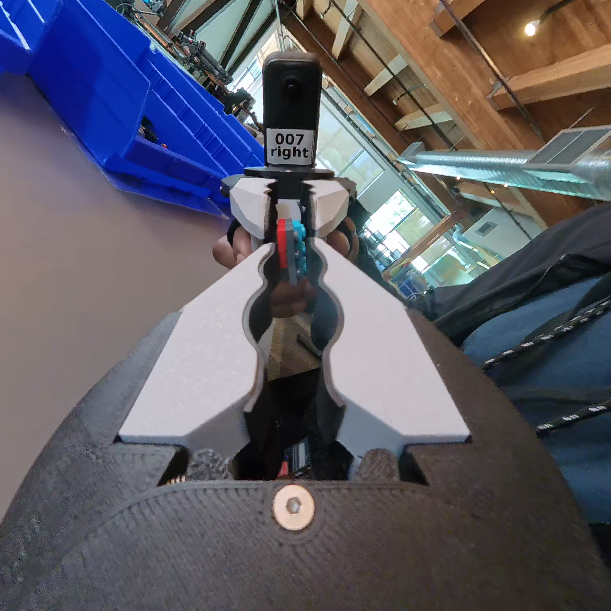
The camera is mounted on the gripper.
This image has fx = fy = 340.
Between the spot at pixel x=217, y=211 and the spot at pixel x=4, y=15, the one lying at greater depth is the spot at pixel x=217, y=211.
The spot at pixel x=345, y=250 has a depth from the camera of 243 mm.
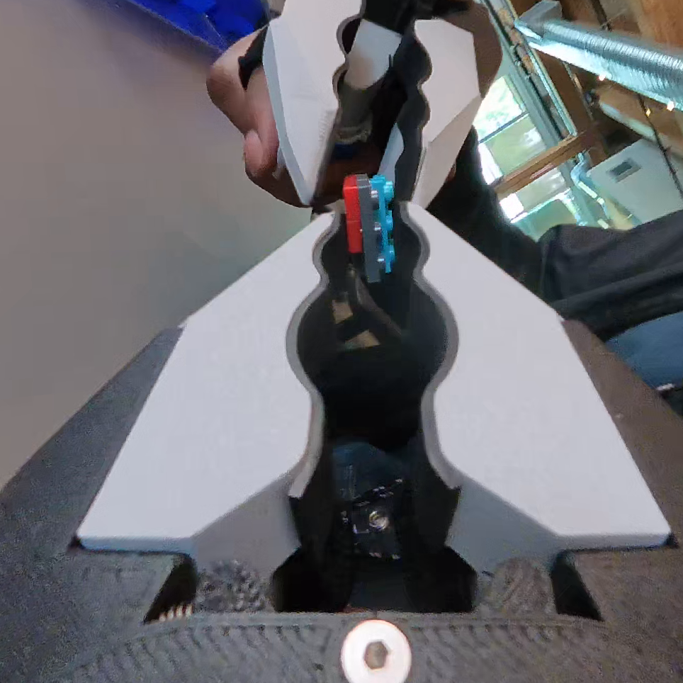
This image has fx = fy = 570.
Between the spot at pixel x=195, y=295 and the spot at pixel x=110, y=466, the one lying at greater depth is the spot at pixel x=195, y=295.
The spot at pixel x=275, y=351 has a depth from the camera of 91 mm.
